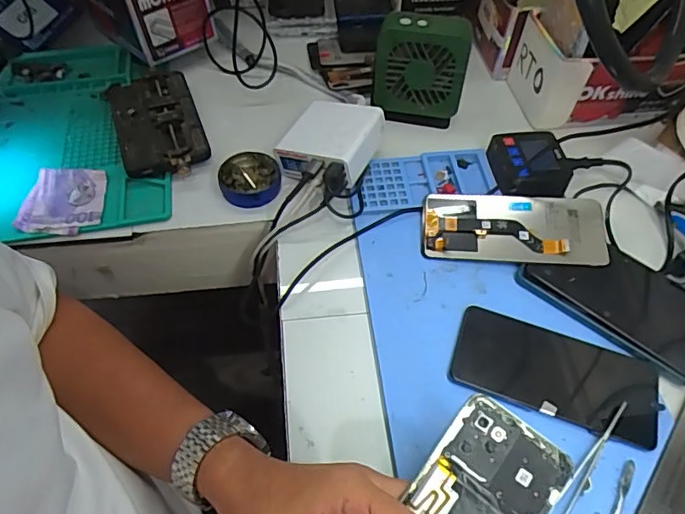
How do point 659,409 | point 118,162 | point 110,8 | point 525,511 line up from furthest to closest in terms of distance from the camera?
point 110,8
point 118,162
point 659,409
point 525,511

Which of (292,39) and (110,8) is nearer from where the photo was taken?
(110,8)

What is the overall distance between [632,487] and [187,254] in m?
0.43

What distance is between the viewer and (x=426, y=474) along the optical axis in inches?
12.37

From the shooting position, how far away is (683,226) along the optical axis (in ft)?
1.59

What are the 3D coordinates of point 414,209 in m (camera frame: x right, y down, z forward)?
(0.070, -0.047, 0.491)

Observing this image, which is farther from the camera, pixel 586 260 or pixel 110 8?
pixel 110 8

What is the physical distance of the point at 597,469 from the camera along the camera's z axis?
36.3cm

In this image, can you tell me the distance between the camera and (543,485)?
0.31 meters

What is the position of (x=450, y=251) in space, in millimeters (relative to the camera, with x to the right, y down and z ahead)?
(98, -5, 461)

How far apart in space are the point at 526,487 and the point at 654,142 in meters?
0.40

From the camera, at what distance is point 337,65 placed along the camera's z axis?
610 mm

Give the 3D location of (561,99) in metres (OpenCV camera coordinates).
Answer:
(0.238, -0.171, 0.550)

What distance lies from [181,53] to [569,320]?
20.51 inches

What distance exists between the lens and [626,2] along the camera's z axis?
0.50 m

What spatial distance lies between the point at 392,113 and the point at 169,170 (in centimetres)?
24.6

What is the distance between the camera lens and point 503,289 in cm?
44.5

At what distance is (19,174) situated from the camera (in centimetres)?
52.6

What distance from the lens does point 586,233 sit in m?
0.46

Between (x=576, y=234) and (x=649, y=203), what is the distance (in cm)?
11.9

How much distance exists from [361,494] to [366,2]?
2.012 ft

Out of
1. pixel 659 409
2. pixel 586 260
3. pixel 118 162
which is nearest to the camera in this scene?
pixel 659 409

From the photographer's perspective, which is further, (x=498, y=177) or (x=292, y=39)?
(x=292, y=39)
